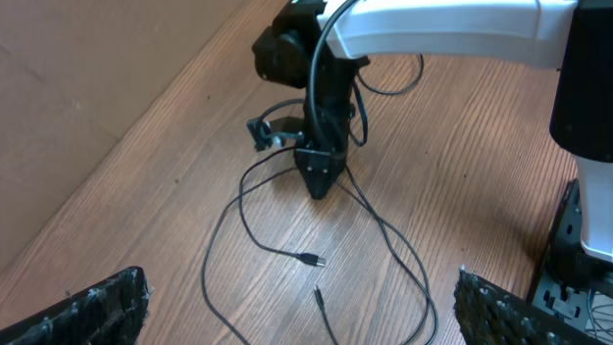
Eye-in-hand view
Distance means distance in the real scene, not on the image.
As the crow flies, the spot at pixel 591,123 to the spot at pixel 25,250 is 78.0 cm.
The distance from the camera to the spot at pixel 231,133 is 61.3 cm.
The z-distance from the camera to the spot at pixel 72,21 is 45.6 cm.
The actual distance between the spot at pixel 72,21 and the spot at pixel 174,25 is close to 18.6 cm.
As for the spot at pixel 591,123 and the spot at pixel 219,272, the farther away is the spot at pixel 219,272.
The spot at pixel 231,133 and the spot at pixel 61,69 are 27.7 cm apart.
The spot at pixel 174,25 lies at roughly 60.9 cm from the camera.
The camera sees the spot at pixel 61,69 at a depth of 47.5 cm.
